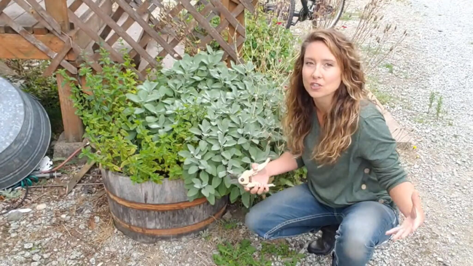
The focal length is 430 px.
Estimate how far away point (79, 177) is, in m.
2.957
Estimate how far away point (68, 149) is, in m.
3.123
